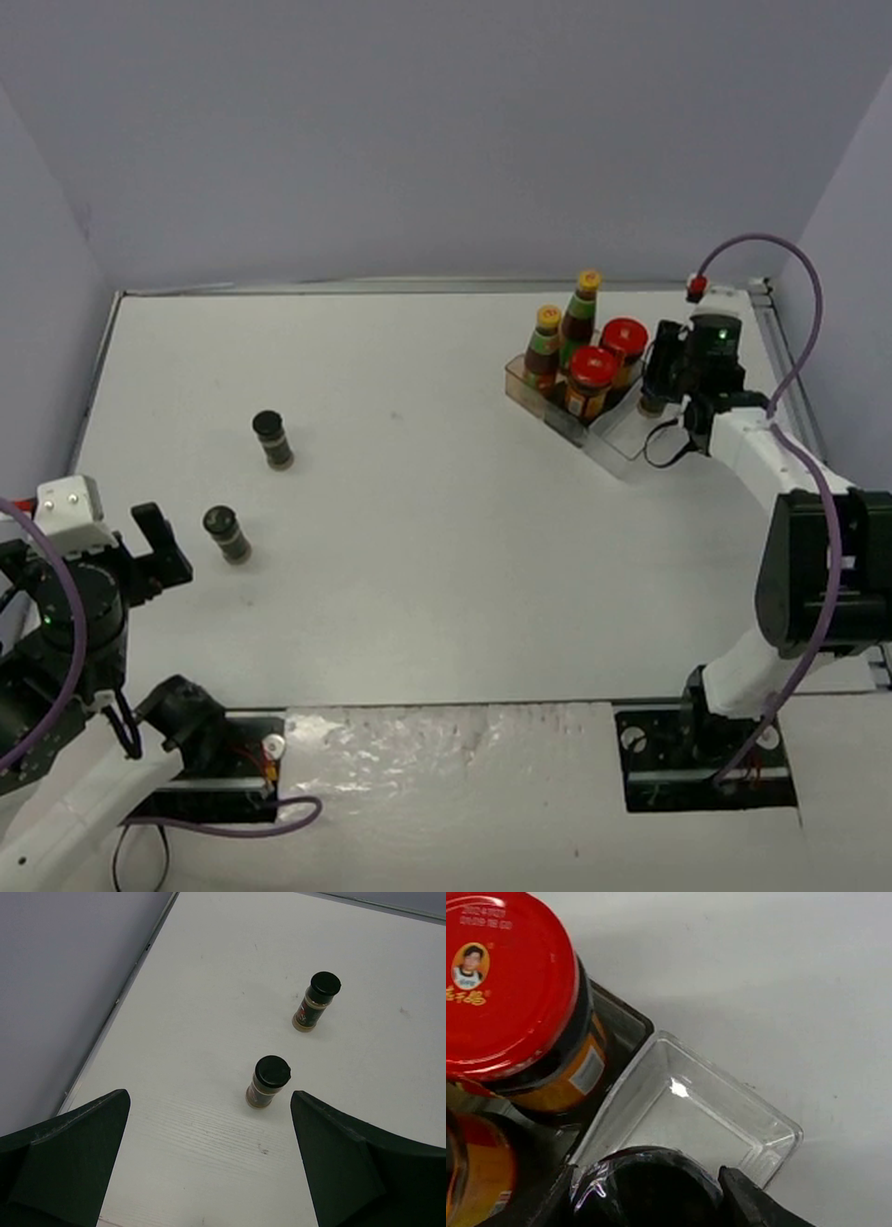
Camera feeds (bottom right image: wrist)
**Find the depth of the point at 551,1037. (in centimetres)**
Roughly 15.4 cm

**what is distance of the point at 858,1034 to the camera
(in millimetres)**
Roughly 289 mm

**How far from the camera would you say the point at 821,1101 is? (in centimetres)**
Roughly 27.9 cm

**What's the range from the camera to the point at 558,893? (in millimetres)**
Roughly 319 mm

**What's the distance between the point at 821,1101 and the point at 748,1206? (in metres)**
Roughly 0.186 m

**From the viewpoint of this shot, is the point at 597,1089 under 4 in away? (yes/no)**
No

